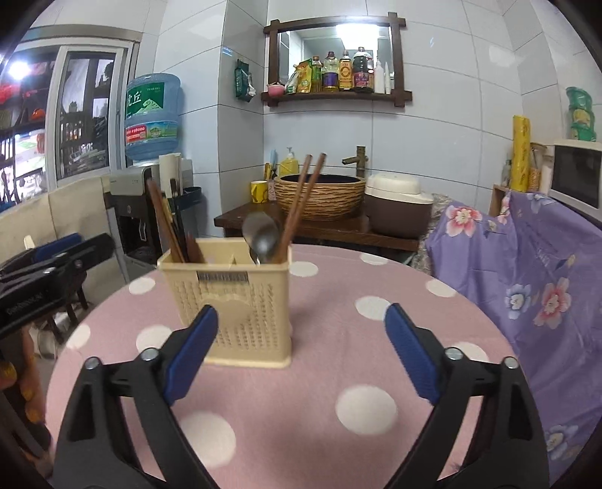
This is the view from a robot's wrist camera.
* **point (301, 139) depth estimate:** 114 cm
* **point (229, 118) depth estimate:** 89 cm
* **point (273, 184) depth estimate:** 112 cm
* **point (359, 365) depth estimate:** 27 cm
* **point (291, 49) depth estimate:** 96 cm
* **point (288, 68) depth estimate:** 102 cm
